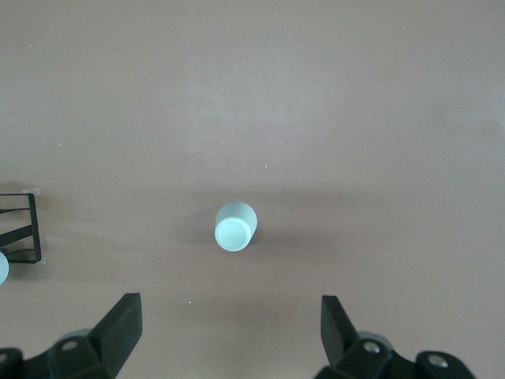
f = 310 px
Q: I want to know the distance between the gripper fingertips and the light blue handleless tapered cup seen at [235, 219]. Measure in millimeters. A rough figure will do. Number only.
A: 306
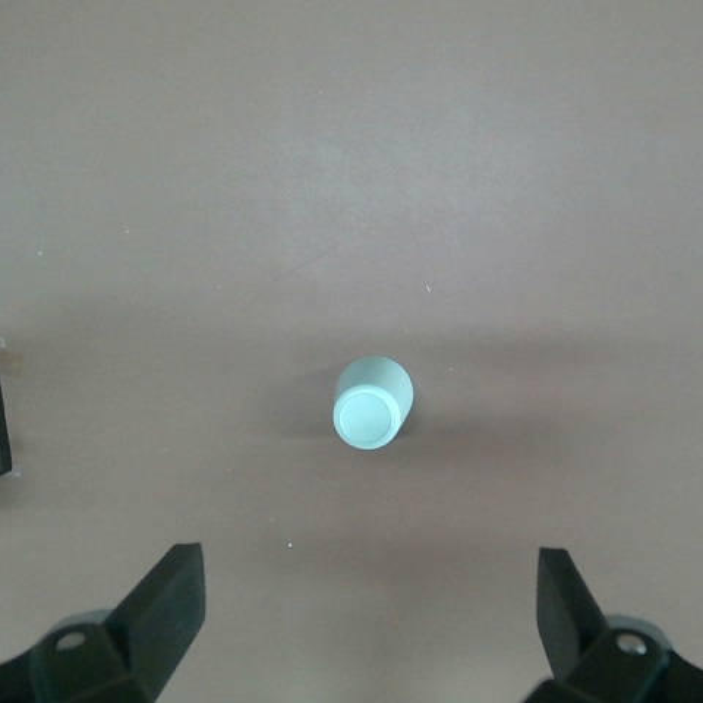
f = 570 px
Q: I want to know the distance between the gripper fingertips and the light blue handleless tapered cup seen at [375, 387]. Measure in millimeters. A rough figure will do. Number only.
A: 305
